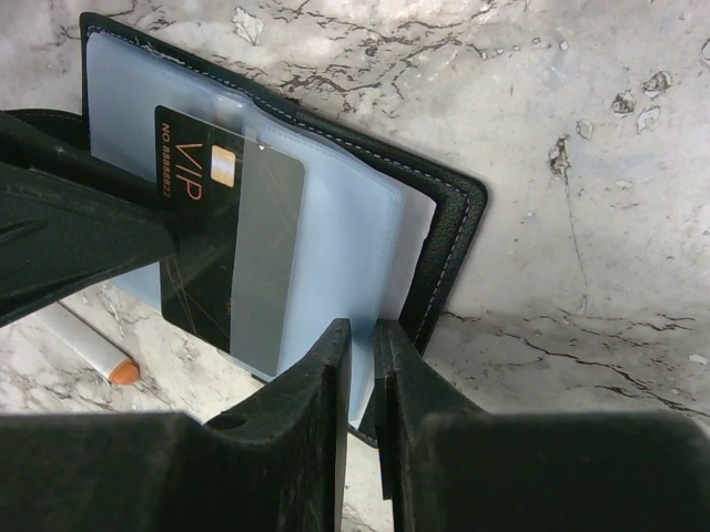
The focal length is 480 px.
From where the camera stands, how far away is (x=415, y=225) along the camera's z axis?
134 mm

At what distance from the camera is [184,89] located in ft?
0.511

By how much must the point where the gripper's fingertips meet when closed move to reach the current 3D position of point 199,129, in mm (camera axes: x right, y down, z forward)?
(-51, -61, 2)

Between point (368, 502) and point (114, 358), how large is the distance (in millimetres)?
143

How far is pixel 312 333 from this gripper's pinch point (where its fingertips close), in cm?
2.1

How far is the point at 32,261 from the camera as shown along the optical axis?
0.146 m

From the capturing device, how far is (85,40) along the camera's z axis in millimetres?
183

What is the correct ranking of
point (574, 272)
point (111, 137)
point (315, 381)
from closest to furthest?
point (315, 381) < point (574, 272) < point (111, 137)

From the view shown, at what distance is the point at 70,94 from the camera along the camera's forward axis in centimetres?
20.1

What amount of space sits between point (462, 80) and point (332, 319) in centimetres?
8.0

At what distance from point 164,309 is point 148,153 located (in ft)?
0.197

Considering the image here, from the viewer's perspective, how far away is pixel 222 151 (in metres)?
0.149

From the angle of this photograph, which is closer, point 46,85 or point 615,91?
point 615,91

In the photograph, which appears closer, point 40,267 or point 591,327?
point 591,327

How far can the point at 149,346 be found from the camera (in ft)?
0.772

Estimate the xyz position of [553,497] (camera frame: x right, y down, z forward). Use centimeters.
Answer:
(1.2, 1.5, 2.9)

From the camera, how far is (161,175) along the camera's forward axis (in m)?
0.164

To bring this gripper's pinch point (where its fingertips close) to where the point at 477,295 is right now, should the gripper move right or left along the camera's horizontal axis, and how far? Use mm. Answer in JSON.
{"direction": "right", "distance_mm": 31}

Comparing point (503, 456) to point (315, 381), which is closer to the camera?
point (503, 456)

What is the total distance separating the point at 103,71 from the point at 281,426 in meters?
0.159

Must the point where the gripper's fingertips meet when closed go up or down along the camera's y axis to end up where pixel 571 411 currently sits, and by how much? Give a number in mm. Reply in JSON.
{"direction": "down", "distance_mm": 21}

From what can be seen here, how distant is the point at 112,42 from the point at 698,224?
0.615 feet

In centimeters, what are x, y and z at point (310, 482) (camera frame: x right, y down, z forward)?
(-0.6, 2.9, 6.4)

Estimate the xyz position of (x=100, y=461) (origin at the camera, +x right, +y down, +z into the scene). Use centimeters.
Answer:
(-1.7, 1.3, 3.3)

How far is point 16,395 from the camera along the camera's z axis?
34.9 cm

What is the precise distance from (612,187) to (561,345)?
44 millimetres

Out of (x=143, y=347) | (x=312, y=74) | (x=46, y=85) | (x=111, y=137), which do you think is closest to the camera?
(x=312, y=74)
